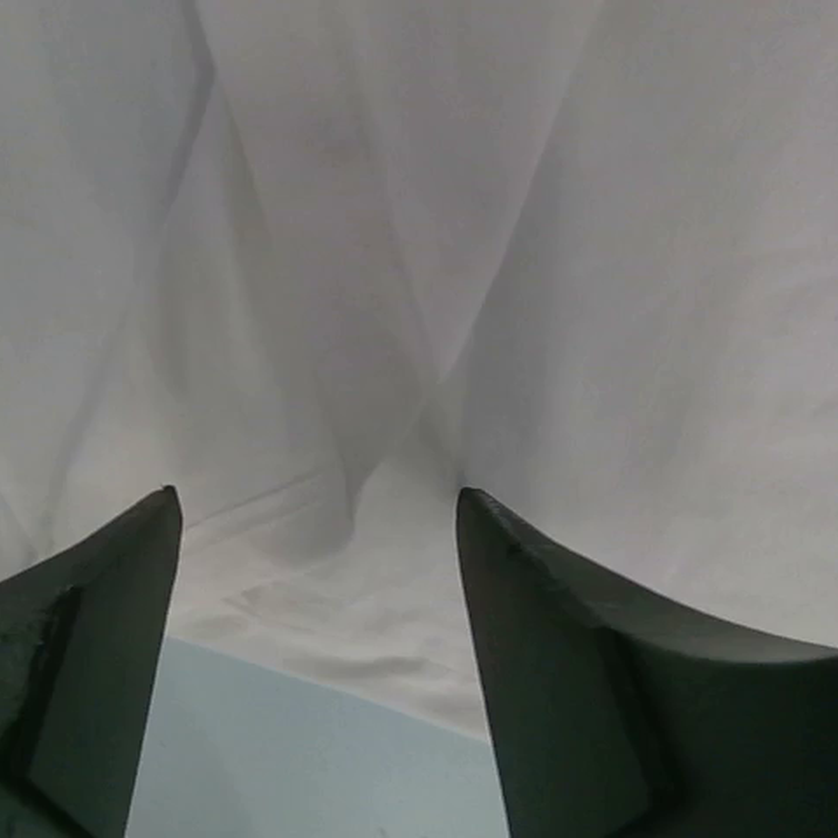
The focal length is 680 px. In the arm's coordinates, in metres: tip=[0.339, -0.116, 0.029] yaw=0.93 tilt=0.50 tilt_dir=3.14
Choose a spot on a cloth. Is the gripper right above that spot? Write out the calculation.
Cloth: at (315, 266)
Spot straight below the gripper: (333, 473)
Error right in the image: about -0.003 m
Error up in the image: about 0.050 m
Image right, in the arm's axes = (cos(yaw), sin(yaw)) = (cos(0.93), sin(0.93)) = (0.598, 0.802)
Image up, in the arm's axes = (-sin(yaw), cos(yaw)) = (-0.802, 0.598)
Move = error right * image right + error up * image up = -0.003 * (0.598, 0.802) + 0.050 * (-0.802, 0.598) = (-0.042, 0.027) m
New position = tip + move = (0.339, -0.116) + (-0.042, 0.027) = (0.297, -0.089) m
Length of the move = sqrt((-0.042)^2 + 0.027^2) = 0.050 m
Lined up (within 0.02 m)? 0.050 >= 0.02, so no
